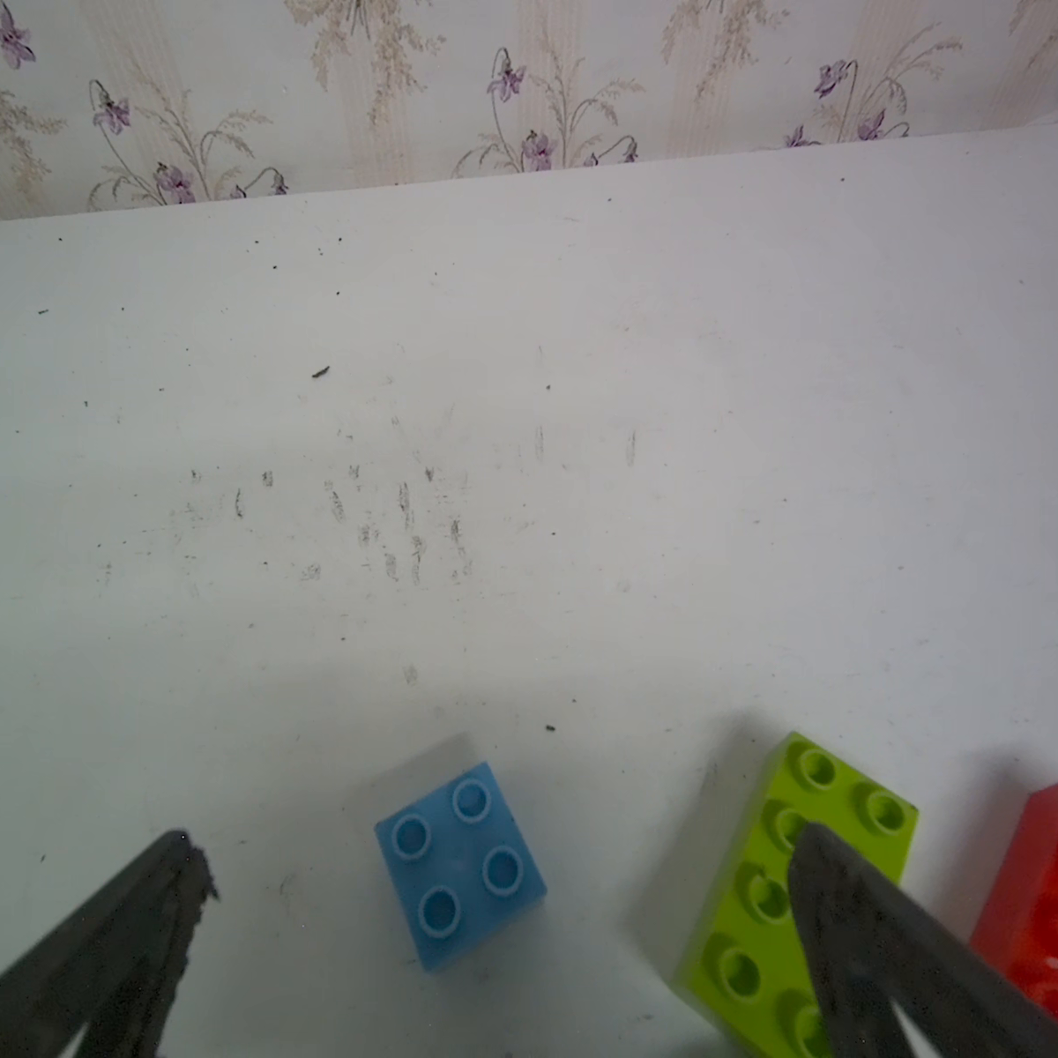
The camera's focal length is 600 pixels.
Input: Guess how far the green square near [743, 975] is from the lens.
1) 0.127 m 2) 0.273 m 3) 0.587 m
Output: 1
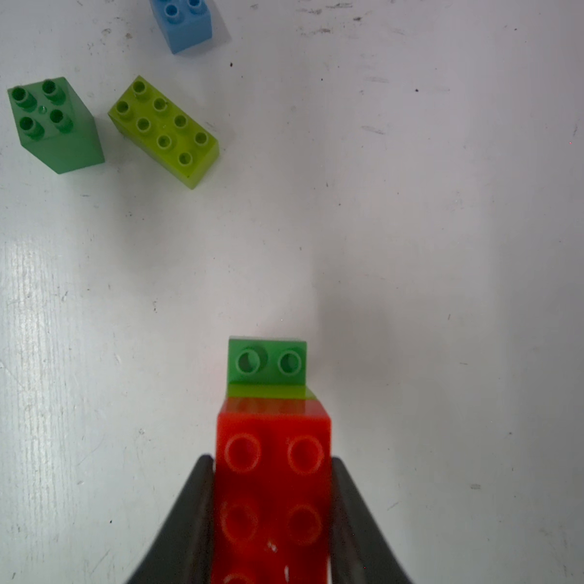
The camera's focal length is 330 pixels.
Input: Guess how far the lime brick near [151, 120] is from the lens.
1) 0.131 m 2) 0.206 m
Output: 2
